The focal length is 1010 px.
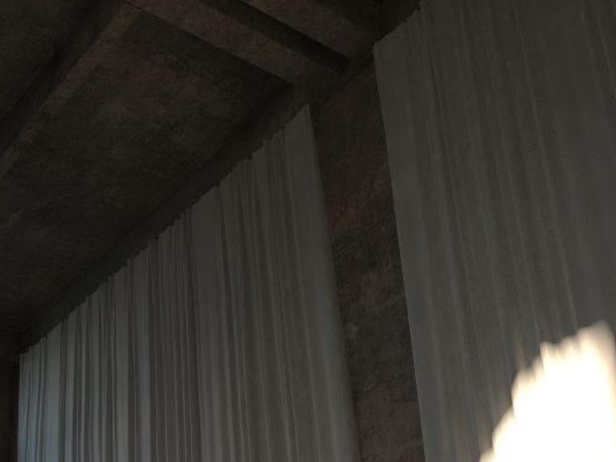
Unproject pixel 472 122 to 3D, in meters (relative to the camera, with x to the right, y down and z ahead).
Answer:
(1.54, -0.99, 9.76)

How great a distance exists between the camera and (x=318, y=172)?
38.0 feet

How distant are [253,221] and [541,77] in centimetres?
423

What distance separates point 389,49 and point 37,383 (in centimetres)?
835

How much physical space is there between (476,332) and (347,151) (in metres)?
3.35

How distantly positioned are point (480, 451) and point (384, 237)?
9.56 ft

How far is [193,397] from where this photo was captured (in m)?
12.2

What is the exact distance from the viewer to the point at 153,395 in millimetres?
13063

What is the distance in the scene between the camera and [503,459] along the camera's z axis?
818 centimetres

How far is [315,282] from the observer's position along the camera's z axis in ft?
36.1

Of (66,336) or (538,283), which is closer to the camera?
(538,283)

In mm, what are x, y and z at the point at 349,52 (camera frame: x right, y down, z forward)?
(464, -1933, 11668)

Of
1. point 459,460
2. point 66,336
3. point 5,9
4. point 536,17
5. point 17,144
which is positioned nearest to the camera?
point 459,460

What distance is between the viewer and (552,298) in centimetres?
838

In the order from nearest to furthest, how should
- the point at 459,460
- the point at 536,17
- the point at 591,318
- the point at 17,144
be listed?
the point at 591,318 → the point at 459,460 → the point at 536,17 → the point at 17,144

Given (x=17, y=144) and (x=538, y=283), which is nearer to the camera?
(x=538, y=283)

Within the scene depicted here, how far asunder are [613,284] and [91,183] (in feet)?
27.2

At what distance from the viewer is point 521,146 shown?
9241mm

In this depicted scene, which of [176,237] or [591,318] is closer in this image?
[591,318]

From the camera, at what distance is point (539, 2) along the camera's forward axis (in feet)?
31.5

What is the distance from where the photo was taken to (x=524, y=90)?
942cm

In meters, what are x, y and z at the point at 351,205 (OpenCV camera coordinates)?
(0.47, -0.27, 11.18)

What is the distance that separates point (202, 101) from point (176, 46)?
1.00 m
